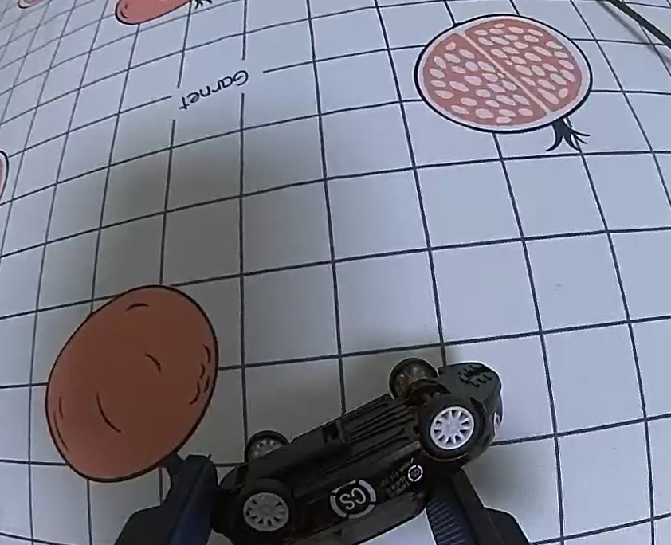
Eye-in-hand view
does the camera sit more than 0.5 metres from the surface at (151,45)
No
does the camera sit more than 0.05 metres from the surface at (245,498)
Yes
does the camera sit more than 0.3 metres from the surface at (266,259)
No
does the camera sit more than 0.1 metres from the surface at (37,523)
Yes
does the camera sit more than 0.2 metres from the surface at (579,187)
No
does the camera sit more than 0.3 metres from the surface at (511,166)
No
